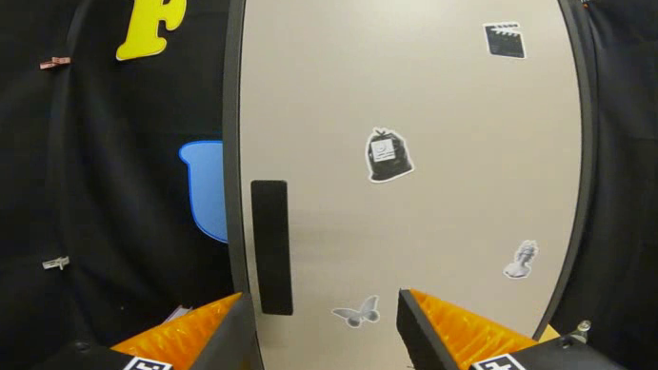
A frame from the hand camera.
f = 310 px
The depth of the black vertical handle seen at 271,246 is 27 cm.
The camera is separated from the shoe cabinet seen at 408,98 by 25 cm.
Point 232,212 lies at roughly 27 cm from the camera.
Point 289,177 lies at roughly 26 cm from the camera.
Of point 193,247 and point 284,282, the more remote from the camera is point 193,247.
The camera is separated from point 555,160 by 25 cm.
